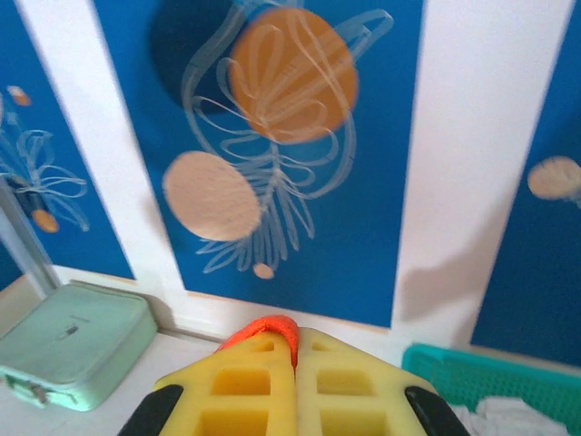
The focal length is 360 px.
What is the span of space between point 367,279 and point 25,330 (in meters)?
0.705

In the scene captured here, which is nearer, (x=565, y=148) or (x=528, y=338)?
(x=565, y=148)

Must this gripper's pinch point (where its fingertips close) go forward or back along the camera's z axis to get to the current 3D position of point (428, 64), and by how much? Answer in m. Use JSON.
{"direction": "forward", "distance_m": 0.286}

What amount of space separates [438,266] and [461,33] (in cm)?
30.4

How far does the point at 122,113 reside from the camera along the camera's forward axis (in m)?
0.544

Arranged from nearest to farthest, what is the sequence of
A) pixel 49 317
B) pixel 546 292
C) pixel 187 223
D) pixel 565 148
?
pixel 565 148, pixel 546 292, pixel 187 223, pixel 49 317

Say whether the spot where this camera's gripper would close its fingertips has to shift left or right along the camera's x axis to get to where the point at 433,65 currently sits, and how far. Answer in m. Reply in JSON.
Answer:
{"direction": "right", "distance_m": 0.154}

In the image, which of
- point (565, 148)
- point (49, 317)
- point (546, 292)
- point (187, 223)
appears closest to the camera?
point (565, 148)

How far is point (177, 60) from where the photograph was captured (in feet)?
1.537

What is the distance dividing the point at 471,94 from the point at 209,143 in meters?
0.345

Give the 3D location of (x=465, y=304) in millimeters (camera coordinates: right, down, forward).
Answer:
(266, 131, 534)

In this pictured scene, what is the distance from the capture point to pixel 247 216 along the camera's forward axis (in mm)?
578

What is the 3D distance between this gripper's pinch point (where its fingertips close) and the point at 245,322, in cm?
66.8

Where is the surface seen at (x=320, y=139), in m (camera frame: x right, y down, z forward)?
(0.042, -0.103, 0.466)

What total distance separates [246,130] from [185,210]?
200 millimetres

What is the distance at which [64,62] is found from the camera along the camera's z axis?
0.525 m

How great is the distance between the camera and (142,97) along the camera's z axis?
1.698 ft

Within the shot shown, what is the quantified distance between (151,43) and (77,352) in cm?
57.9

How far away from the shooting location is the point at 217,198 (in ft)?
1.892

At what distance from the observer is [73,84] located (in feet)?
1.782

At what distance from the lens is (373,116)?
42.9cm

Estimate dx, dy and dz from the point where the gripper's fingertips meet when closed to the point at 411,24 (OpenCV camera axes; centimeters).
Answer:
(12.6, -23.4, 27.2)

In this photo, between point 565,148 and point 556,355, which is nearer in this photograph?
point 565,148

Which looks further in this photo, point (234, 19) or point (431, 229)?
point (431, 229)

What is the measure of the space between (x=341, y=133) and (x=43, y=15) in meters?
0.449

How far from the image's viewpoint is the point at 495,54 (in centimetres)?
35.6

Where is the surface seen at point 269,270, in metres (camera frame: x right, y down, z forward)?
(-0.035, 0.092, 0.629)
